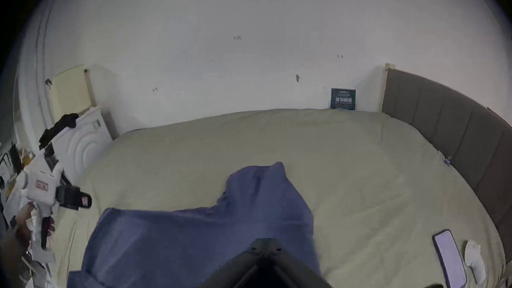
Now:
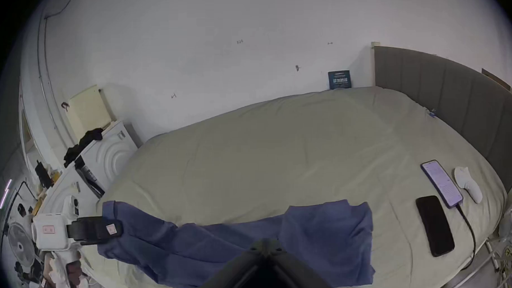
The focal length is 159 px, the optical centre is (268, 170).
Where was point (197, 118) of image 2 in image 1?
[178, 118]
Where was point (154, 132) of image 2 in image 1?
[132, 126]
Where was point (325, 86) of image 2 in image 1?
[326, 104]
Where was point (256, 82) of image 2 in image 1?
[248, 87]
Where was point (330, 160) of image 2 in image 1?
[321, 222]
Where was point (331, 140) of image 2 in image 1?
[326, 186]
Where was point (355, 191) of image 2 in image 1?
[347, 279]
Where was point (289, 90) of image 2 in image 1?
[284, 102]
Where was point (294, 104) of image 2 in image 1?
[286, 121]
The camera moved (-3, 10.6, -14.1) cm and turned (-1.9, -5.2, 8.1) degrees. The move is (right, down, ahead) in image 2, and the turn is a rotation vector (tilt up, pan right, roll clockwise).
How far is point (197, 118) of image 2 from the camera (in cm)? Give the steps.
In image 1: (178, 118)
Lens distortion: too large to triangulate
Estimated depth ≈ 118.3 cm
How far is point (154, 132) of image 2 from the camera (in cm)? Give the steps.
In image 1: (132, 126)
Lens distortion: too large to triangulate
Estimated depth ≈ 124.9 cm
